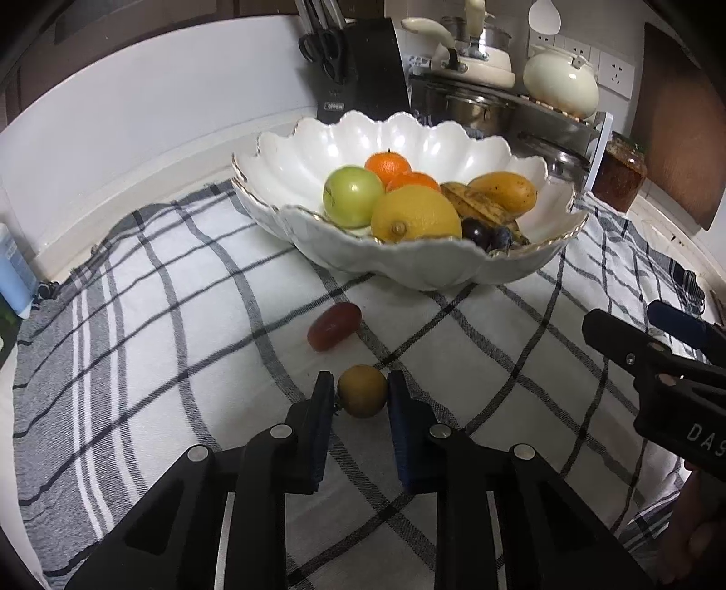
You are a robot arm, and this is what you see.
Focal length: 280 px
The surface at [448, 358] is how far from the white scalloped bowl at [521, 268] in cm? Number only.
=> 6.4
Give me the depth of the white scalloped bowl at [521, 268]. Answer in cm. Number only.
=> 12.9
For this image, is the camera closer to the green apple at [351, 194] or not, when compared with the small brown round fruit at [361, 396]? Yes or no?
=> no
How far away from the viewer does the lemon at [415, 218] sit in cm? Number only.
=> 13.4
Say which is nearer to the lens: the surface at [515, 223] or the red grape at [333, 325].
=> red grape at [333, 325]
